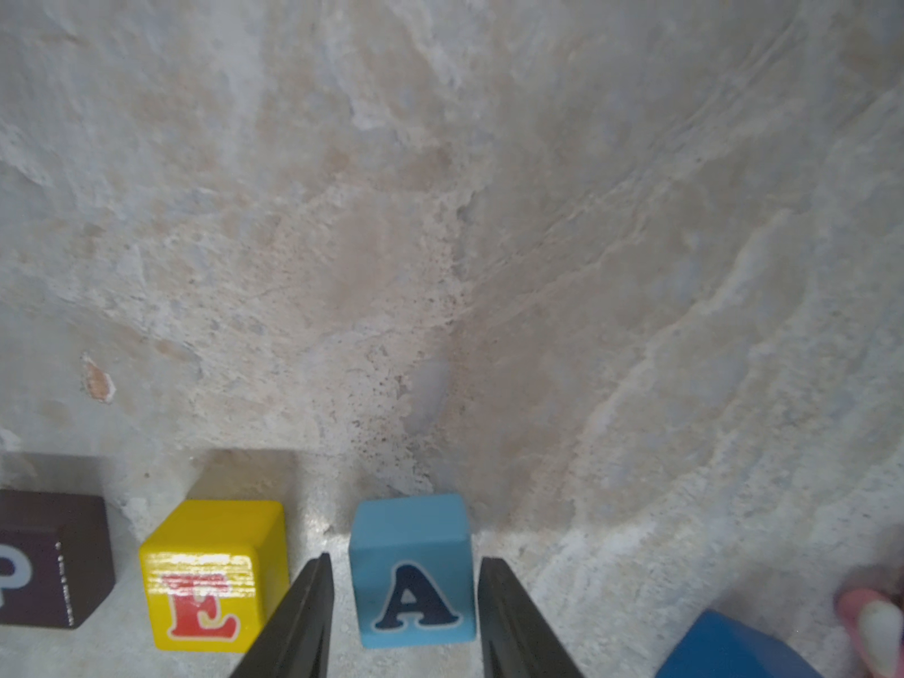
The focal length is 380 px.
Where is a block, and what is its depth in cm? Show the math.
Location: (411, 556)
Edges: (352, 576), (472, 567)
Size in the image = √((472 − 352)² + (576 − 567)²) = 120 px
True size ≈ 2.9 cm
Depth = focal length × true size / size in the image = 380 × 2.9 / 120 = 9.2 cm
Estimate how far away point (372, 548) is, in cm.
9.1
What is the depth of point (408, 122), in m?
0.09
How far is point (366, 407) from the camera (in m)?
0.10
